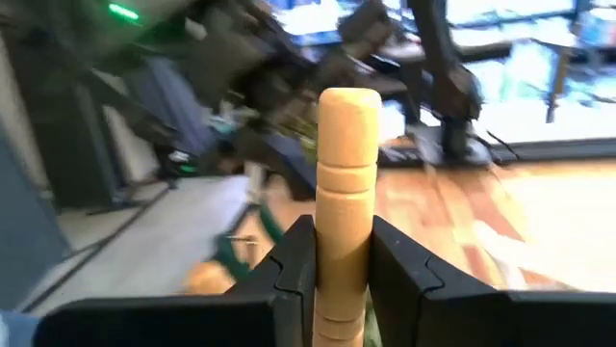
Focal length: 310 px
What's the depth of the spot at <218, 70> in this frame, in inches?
Maybe 8 inches.
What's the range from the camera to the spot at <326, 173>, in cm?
I'd say 9 centimeters.
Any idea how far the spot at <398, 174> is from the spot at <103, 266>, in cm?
roughly 185 centimeters
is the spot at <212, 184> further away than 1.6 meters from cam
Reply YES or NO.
YES
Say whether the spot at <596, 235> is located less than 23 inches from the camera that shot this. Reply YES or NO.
YES
